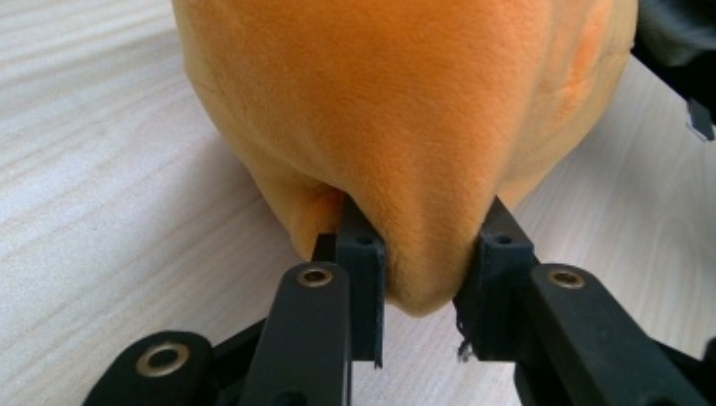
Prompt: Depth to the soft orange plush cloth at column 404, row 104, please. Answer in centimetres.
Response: Somewhere near 7.0 cm.

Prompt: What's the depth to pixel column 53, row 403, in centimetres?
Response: 10.1 cm from the camera.

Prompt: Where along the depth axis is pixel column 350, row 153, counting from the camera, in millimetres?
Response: Somewhere near 77 mm.

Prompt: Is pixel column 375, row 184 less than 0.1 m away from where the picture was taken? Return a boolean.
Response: true

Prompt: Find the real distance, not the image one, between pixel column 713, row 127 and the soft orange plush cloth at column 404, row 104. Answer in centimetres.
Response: About 39.8 cm, straight-line.

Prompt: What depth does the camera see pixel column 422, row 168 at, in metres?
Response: It's roughly 0.075 m from the lens.

